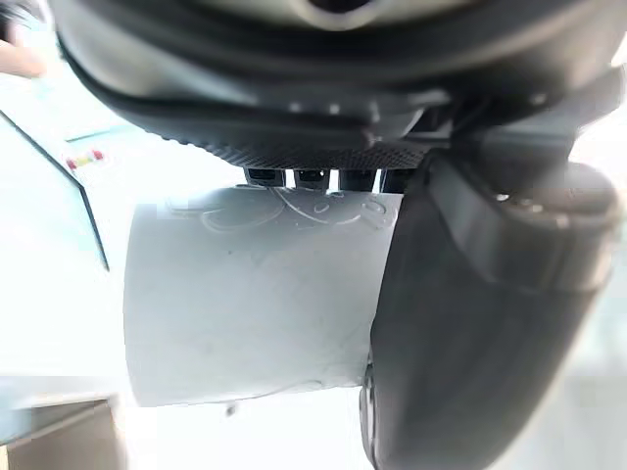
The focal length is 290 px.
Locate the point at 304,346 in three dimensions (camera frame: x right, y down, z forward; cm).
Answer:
(-0.6, 2.6, 7.8)

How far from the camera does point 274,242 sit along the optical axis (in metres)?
0.080

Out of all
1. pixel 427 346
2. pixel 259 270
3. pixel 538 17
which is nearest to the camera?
pixel 538 17

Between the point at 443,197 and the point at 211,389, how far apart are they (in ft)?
0.251

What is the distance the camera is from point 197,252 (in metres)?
0.077

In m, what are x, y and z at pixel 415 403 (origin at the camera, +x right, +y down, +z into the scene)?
(0.018, 0.032, 0.060)

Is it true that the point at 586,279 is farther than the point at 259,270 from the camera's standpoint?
No

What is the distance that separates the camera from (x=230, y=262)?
0.077 meters

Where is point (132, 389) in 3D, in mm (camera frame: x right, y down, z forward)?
(-52, 38, 78)

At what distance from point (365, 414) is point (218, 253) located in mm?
58

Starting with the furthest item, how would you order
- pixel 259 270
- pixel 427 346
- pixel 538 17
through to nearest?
pixel 259 270
pixel 427 346
pixel 538 17

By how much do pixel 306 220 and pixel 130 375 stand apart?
0.202 feet

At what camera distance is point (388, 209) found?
8.8 cm

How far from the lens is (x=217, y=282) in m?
0.076

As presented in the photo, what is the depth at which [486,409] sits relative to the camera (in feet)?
0.180

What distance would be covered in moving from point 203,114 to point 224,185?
37 millimetres

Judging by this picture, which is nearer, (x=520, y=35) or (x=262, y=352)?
(x=520, y=35)

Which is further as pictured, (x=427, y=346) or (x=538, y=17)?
(x=427, y=346)

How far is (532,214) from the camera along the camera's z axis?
0.139ft

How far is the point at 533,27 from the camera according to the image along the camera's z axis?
36mm

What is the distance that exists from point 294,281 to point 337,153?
0.034 metres

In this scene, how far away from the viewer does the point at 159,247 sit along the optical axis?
7.6cm
